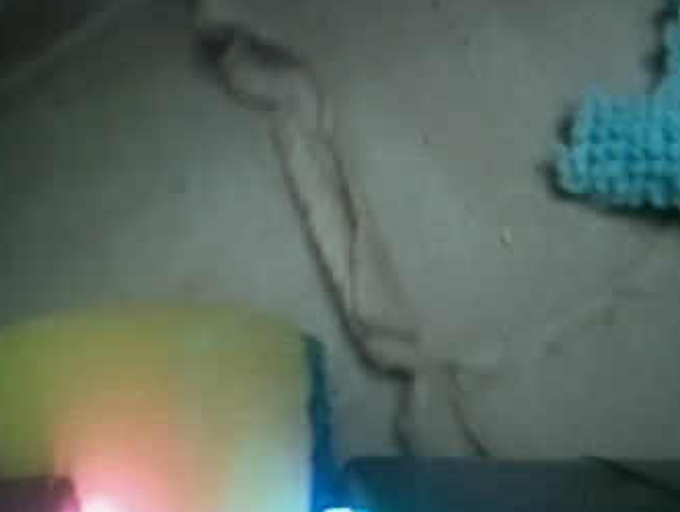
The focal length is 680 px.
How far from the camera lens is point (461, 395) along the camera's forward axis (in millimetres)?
77

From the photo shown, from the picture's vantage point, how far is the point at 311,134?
8.1 cm

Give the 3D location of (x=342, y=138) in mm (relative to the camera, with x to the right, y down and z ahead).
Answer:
(0, -14, 81)

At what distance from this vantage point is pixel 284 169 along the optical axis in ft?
0.262

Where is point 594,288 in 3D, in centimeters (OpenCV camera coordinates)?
(2.8, 0.4, 8.0)

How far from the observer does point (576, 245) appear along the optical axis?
8.1 centimetres

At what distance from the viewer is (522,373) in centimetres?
7.9

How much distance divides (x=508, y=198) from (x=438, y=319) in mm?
16

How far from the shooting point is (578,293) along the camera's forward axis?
80 mm

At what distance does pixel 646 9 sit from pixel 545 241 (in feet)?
0.104

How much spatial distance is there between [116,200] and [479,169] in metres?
0.042

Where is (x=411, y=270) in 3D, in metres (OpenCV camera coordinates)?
(0.008, 0.002, 0.079)

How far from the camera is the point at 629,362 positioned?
0.263 ft

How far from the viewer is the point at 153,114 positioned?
0.080 metres

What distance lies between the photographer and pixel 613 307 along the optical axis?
0.081 metres
